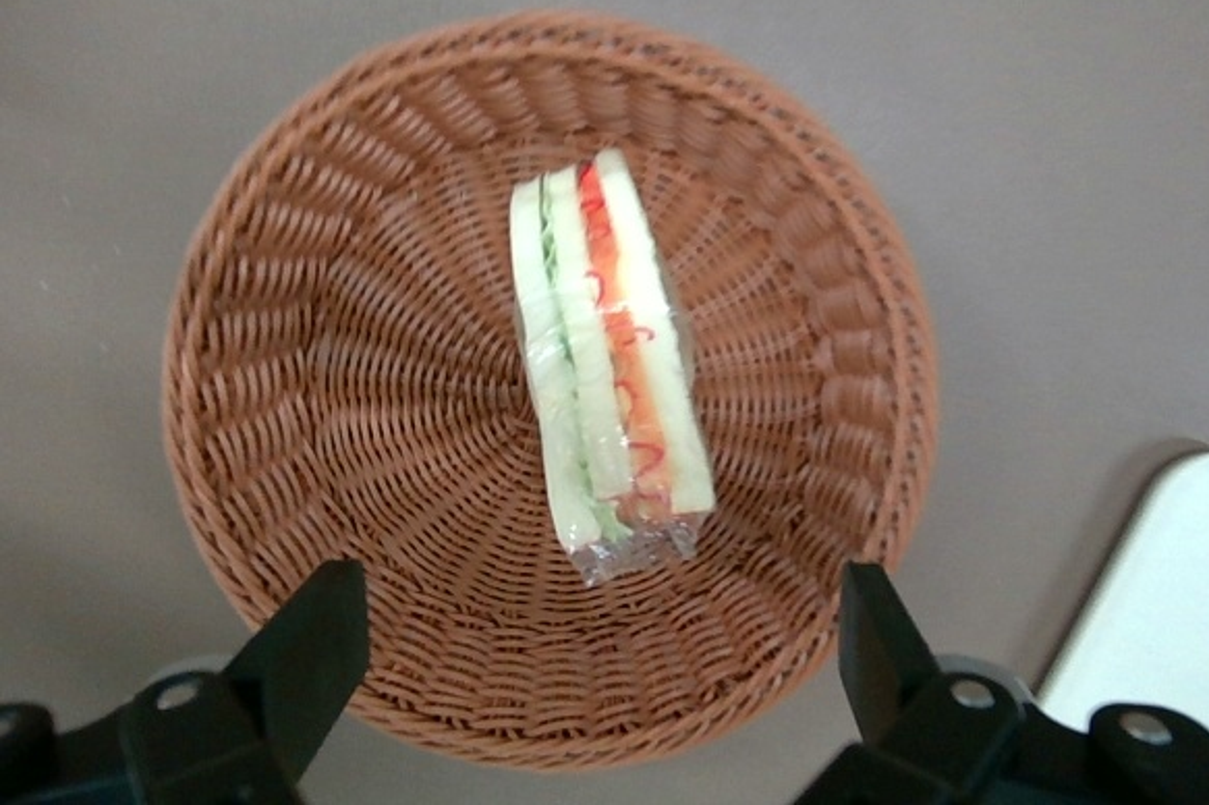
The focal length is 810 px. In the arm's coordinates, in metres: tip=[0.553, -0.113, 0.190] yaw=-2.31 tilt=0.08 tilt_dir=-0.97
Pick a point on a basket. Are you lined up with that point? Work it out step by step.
Basket: pixel (347, 411)
Where the gripper would land: (622, 469)
Offset right in the picture ≈ -0.122 m
Offset up in the picture ≈ -0.001 m
Picture right, in the arm's axes = (cos(yaw), sin(yaw)) = (cos(-2.31), sin(-2.31)) = (-0.674, -0.739)
Picture up, in the arm's axes = (-sin(yaw), cos(yaw)) = (0.739, -0.674)
Move = offset right * picture right + offset up * picture up = -0.122 * (-0.674, -0.739) + (-0.001) * (0.739, -0.674) = (0.081, 0.091) m
Goal = tip + move = (0.553, -0.113) + (0.081, 0.091) = (0.634, -0.022) m
Length of the move = sqrt(0.081^2 + 0.091^2) = 0.122 m
Lined up (within 0.02 m)? 0.122 >= 0.02, so no
